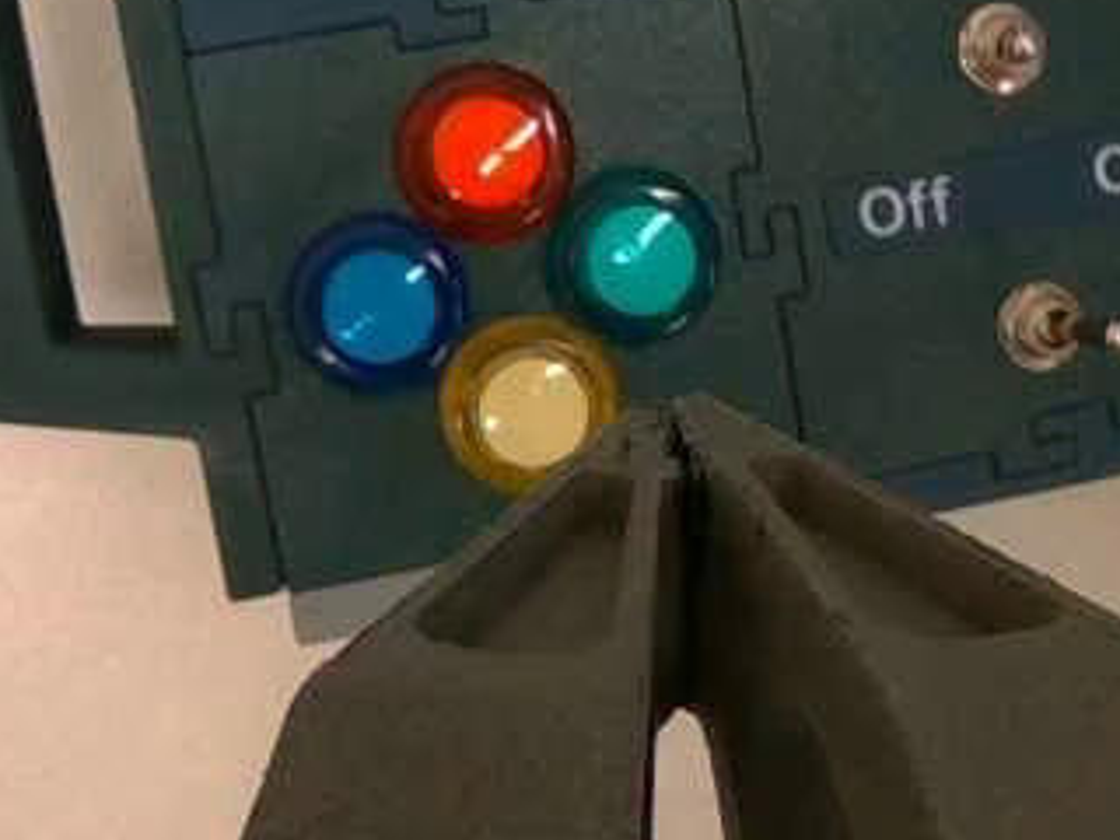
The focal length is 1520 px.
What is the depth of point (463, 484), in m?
0.284
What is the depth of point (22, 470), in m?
0.362
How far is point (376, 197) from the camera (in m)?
0.279
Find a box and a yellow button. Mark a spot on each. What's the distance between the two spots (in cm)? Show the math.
Box: pixel (908, 61), depth: about 29.1 cm
Yellow button: pixel (530, 393), depth: about 27.7 cm
Offset in the image plane: about 9.5 cm
Depth offset = 29.1 - 27.7 = 1.4 cm
Total distance = sqrt(offset in the image plane^2 + depth offset^2) = sqrt(9.5^2 + 1.4^2) = 9.6 cm
